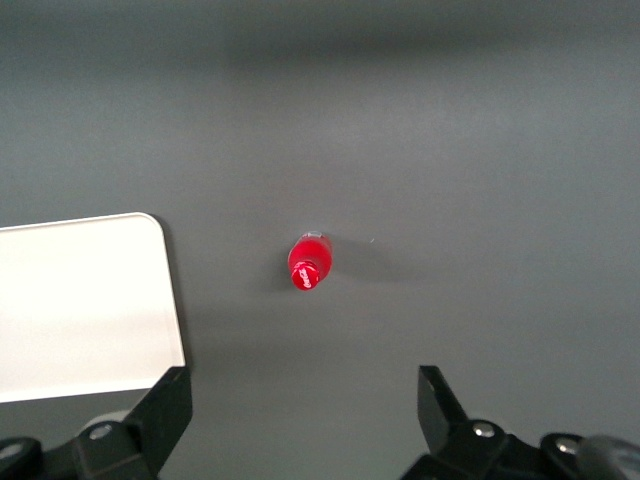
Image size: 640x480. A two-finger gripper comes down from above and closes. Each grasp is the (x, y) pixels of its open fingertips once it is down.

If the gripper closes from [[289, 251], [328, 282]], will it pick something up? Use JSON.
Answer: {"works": true}

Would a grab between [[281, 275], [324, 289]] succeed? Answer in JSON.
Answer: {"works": true}

